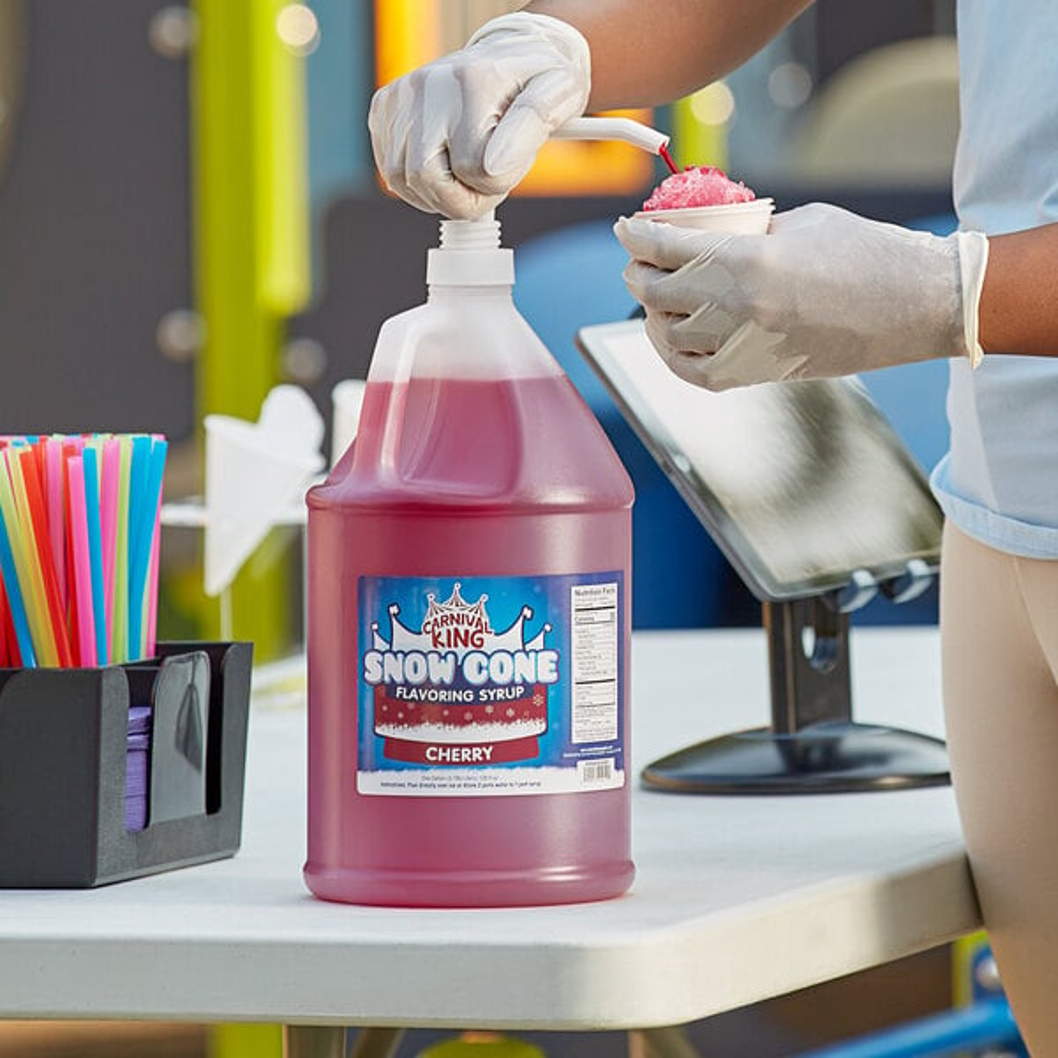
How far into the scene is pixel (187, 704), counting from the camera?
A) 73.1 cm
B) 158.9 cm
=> B)
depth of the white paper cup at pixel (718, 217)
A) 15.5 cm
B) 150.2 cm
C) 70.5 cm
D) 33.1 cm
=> B)
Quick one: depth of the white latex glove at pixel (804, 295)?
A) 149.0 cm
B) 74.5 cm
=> A)
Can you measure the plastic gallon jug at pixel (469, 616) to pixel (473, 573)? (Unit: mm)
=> 20 mm
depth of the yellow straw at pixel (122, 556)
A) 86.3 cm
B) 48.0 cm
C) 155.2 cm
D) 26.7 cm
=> C)
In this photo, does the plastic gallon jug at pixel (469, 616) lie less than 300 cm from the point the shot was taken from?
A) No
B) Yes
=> B)
